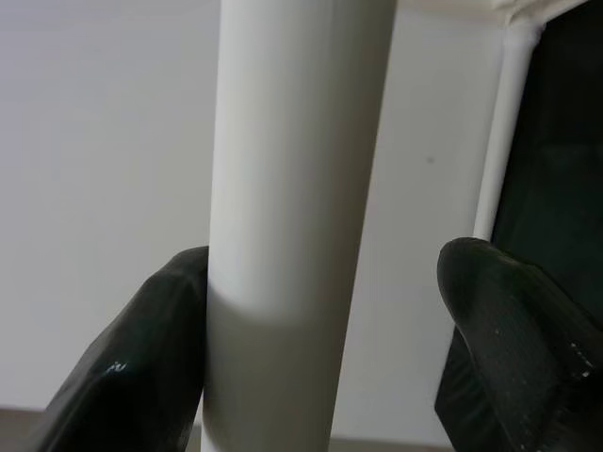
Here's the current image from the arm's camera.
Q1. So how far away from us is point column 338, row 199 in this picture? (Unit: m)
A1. The depth is 0.069 m.

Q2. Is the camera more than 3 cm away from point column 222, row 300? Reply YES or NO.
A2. YES

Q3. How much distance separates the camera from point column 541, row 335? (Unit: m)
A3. 0.062 m or so.

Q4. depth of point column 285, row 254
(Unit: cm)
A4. I'd say 6.9 cm.

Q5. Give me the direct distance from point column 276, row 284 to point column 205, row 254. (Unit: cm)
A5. It comes to 2.3 cm.

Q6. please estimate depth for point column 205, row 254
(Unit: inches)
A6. Somewhere near 3.3 in.

